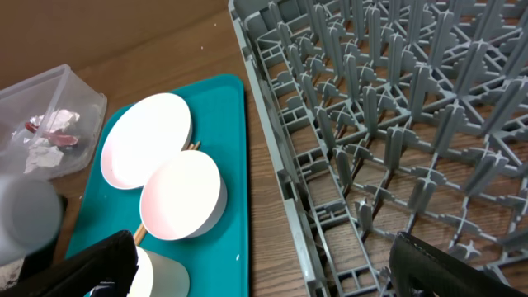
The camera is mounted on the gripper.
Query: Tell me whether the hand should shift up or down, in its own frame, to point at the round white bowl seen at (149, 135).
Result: In the gripper frame, pointing straight at the round white bowl seen at (149, 135) requires the gripper to move down.
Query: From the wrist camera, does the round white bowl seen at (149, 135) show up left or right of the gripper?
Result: Relative to the end effector, the round white bowl seen at (149, 135) falls on the left.
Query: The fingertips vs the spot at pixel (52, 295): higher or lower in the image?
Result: In the image, the fingertips appear higher than the spot at pixel (52, 295).
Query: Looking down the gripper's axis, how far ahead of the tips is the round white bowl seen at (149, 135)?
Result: The axial distance from the jaws to the round white bowl seen at (149, 135) is 37.4 cm.
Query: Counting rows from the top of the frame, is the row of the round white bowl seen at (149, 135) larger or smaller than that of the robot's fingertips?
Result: The row number is smaller for the round white bowl seen at (149, 135).
